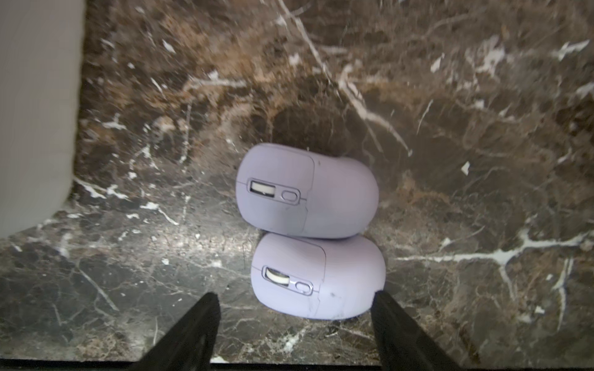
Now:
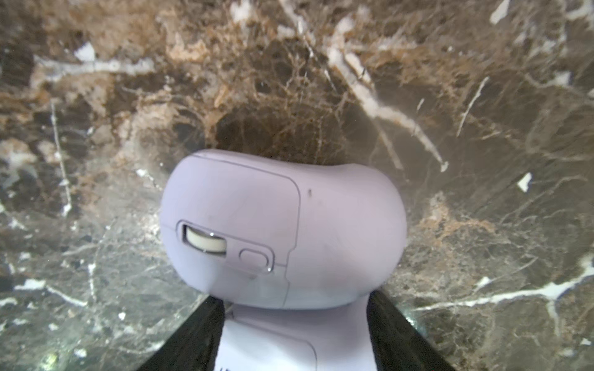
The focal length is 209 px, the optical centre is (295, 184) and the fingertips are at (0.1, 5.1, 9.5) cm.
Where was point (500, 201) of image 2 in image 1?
[450, 180]
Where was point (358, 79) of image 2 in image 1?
[355, 97]
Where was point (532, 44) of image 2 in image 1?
[457, 83]
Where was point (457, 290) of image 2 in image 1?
[426, 246]
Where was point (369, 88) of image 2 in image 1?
[361, 102]
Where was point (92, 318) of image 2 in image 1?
[179, 235]
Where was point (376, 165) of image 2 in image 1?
[366, 148]
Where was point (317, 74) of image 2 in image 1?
[332, 93]
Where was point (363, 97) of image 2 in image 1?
[358, 107]
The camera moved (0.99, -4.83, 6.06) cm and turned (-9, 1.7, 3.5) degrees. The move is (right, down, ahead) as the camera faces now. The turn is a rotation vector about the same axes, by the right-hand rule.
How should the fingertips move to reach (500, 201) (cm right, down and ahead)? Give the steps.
Match in image 1: (450, 180)
Lens distortion: small
Corrected for the turn = (450, 180) rotated by (9, -1.7, -3.5) degrees = (442, 138)
Shift in y = 138 - 201 = -63 px
Pixels from centre = 138 - 184 = -46 px
Depth = (focal length * move down - pixels from centre * move ahead) / shift = (209 * (-4.83) - (-46) * 6.06) / (-63) = (-1009.47 - (-278.76)) / (-63) = -730.71 / (-63) = 11.6 cm
Right of the camera = (x - centre x) * depth / focal length = (500 - 295) * 11.6 / 209 = 11.4 cm
Down from the camera = (y - centre y) * depth / focal length = (201 - 184) * 11.6 / 209 = 0.9 cm
From the fingertips = (right, down, depth) - fingertips = (11.4, 0.9, 11.6) - (0.1, 5.1, 9.5) = (11.3, -4.2, 2.1) cm
Between the fingers? no
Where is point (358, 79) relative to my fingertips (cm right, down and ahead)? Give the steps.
Match in image 1: (355, 97)
Lens distortion: small, but non-square pixels can throw off triangulation
Depth ≈ 9.3 cm
Right of the camera ≈ 2.8 cm
Down from the camera ≈ -4.4 cm
From the fingertips = (right, down, depth) - fingertips = (2.8, -4.4, 9.3) - (0.1, 5.1, 9.5) = (2.7, -9.5, -0.2) cm
Between the fingers? no
